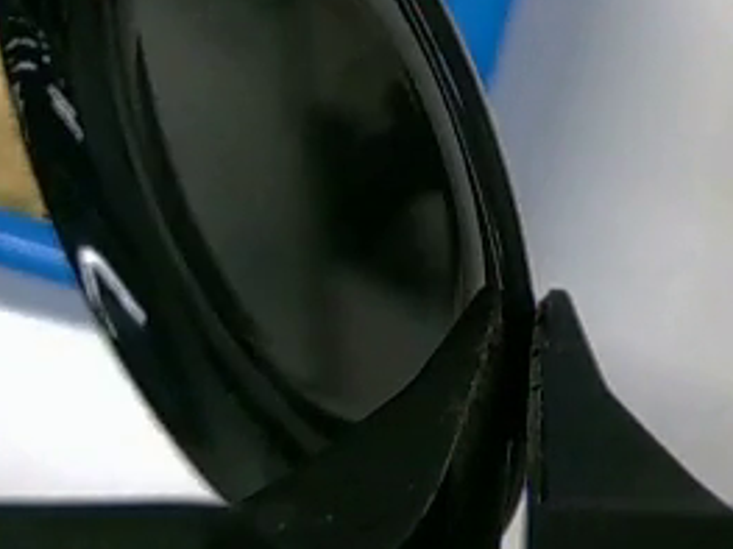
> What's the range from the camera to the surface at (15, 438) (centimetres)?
The camera is 57 cm from the surface at (15, 438).
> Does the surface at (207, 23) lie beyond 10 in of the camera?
No.
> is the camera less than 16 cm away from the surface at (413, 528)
Yes.
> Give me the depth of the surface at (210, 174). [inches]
Looks like 8 in.
